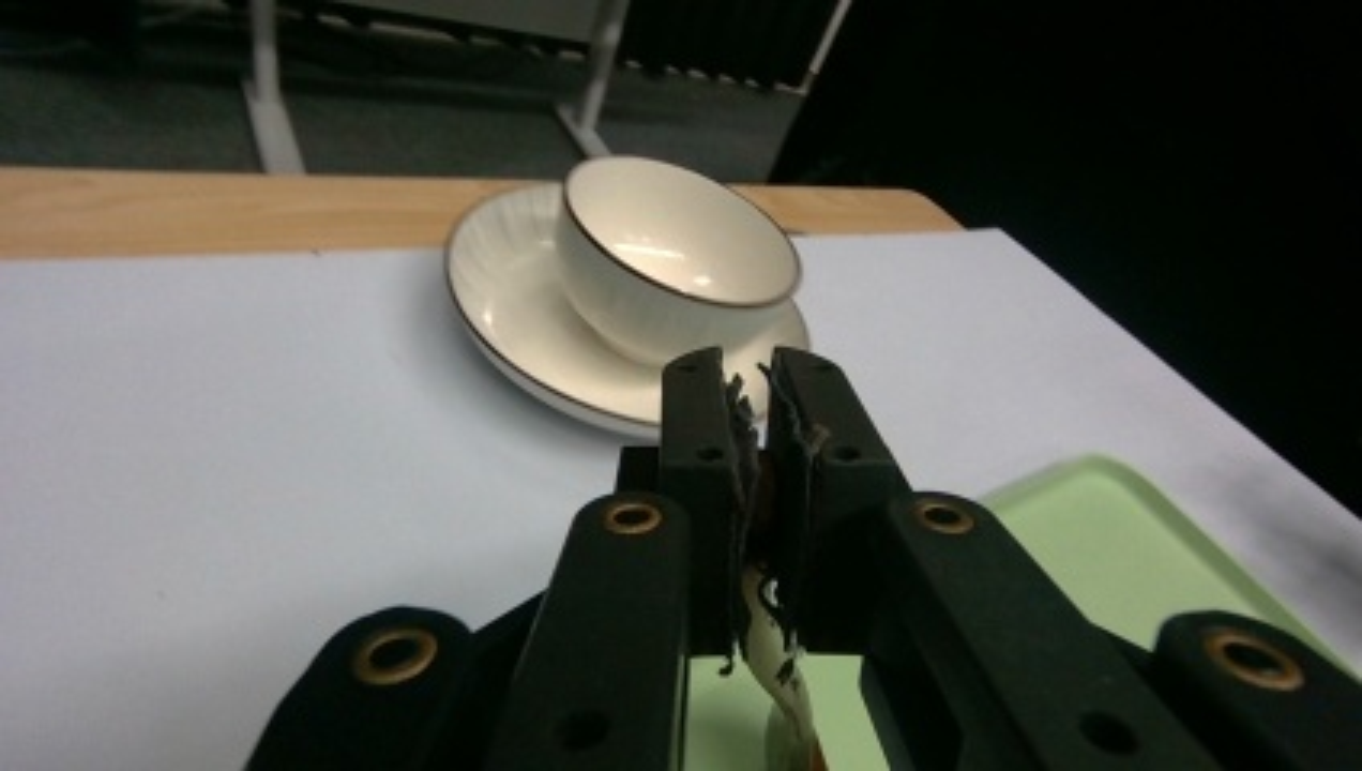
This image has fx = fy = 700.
Input: Determine whether the cup is narrower than 7 centimeters. Answer yes or no.
Output: no
Input: Let me know the depth of the cup. Use centimeters.
Output: 36.5
